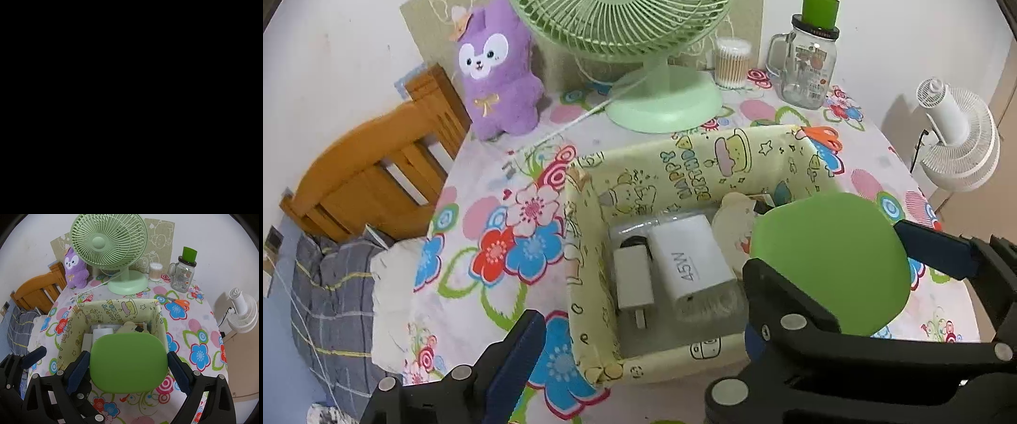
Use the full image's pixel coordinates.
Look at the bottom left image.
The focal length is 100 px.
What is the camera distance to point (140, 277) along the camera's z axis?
0.383 m

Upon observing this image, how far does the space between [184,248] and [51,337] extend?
564mm

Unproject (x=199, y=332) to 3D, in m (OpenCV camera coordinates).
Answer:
(0.222, 0.026, 0.257)

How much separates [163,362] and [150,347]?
2.3 centimetres

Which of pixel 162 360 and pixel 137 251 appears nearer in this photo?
pixel 162 360

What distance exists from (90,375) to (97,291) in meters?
0.363

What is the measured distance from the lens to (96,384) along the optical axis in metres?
0.093

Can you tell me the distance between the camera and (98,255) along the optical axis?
20.2 centimetres

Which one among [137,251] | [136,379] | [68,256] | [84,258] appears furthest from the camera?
[68,256]

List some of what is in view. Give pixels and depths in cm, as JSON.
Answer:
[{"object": "green lid", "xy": [129, 362], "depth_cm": 10.4}]

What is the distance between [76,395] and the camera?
7.0 cm

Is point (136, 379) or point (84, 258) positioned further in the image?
point (84, 258)

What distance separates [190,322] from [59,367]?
0.363 metres

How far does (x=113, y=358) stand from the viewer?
0.107m

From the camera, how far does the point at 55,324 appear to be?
0.311m

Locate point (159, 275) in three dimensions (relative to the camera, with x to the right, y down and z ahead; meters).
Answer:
(0.130, -0.210, 0.376)

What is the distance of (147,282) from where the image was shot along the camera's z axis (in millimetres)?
382

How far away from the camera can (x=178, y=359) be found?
0.294 feet
